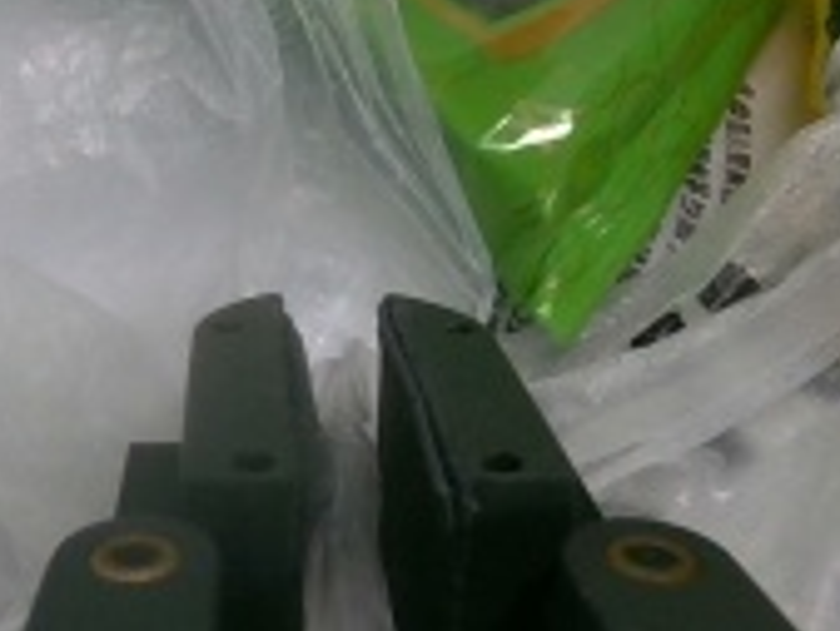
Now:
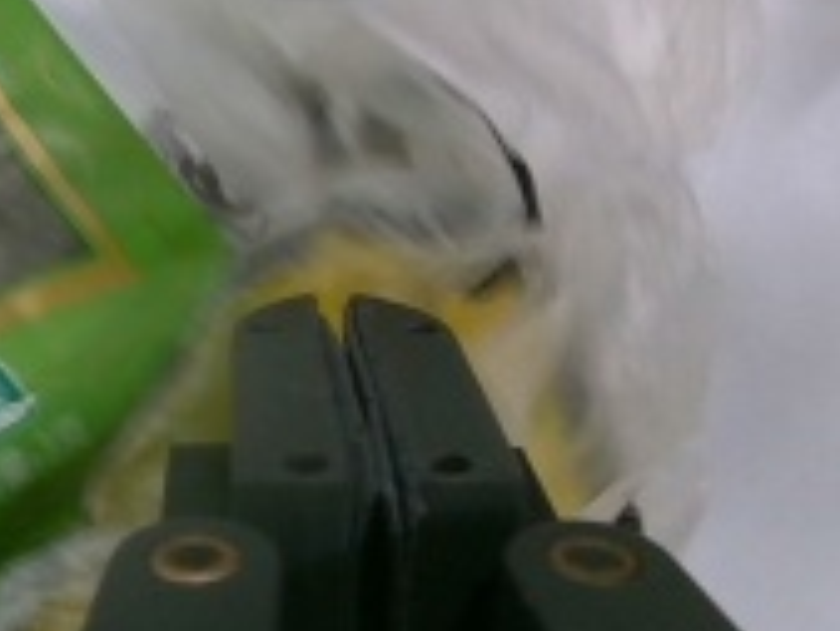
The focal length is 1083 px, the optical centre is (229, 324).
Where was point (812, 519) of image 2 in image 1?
out of view
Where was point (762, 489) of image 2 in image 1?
out of view
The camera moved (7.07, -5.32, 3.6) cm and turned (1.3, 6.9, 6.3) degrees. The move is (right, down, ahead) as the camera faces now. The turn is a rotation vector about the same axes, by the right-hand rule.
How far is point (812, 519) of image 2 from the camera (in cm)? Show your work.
Match in image 1: out of view, so can't triangulate
Depth by eye ≈ 15.9 cm
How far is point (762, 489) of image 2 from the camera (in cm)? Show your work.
Match in image 1: out of view, so can't triangulate
Depth by eye ≈ 15.8 cm
